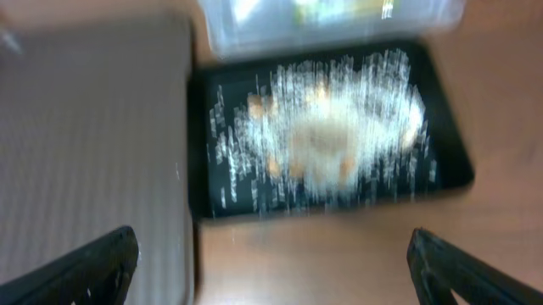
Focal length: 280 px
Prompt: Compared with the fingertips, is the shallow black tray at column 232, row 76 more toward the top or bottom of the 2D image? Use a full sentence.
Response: The shallow black tray at column 232, row 76 is nearer the top of the 2D image than the fingertips.

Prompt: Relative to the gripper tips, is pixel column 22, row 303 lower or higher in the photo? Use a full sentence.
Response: In the photo, pixel column 22, row 303 appears lower than the gripper tips.

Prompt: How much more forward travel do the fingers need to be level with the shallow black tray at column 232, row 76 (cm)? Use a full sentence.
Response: In the gripper's forward direction, the gap from the tips to the shallow black tray at column 232, row 76 measures 29 centimeters.

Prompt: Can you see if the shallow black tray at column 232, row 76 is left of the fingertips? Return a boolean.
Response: true

